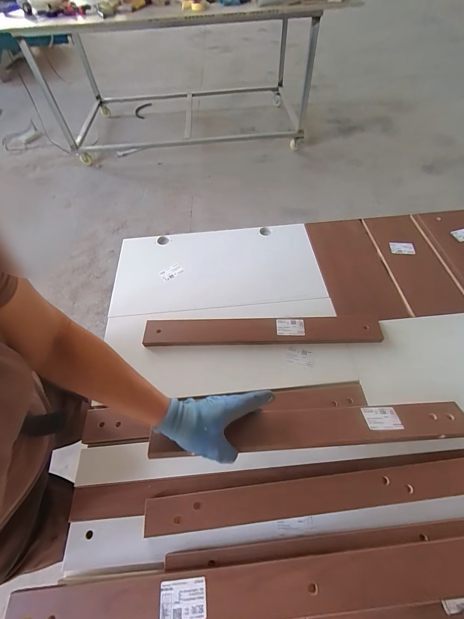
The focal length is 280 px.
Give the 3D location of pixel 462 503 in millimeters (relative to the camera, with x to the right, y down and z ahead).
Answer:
(364, 305, 439)

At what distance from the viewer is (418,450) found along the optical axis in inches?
19.14

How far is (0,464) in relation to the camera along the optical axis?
247 millimetres

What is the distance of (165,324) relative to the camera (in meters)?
0.642

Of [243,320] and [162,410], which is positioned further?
[243,320]

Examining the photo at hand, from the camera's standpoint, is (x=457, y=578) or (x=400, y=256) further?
(x=400, y=256)

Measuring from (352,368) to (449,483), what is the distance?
229mm

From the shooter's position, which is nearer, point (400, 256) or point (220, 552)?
point (220, 552)

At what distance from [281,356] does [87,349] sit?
0.381m

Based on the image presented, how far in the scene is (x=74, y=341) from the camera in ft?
1.215

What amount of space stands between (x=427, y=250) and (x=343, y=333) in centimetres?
37.3

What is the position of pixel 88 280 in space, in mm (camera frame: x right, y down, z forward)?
(-892, -179, 1736)

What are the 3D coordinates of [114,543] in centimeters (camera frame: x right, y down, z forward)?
(-18.3, 36.5, 43.5)

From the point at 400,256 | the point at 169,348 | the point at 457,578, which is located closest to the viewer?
the point at 457,578

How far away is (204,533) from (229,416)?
7.61 inches

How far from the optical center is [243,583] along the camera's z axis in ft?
1.239

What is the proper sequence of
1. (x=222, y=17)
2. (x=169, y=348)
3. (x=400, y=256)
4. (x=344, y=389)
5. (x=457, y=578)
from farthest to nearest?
(x=222, y=17)
(x=400, y=256)
(x=169, y=348)
(x=344, y=389)
(x=457, y=578)

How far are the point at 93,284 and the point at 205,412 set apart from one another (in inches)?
62.90

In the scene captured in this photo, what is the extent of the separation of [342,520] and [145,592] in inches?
11.80

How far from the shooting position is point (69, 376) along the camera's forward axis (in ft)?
1.218

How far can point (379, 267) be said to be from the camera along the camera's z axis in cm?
74.0

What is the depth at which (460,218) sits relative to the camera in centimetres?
80.9

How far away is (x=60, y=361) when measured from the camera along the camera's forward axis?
1.197 feet
